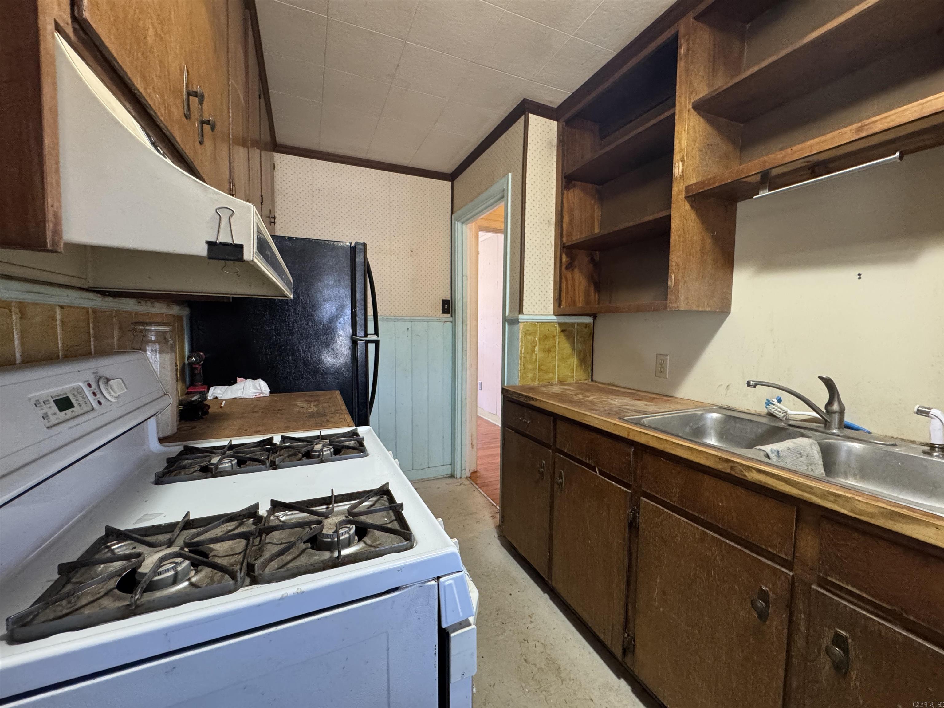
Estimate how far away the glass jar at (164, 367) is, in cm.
107.0
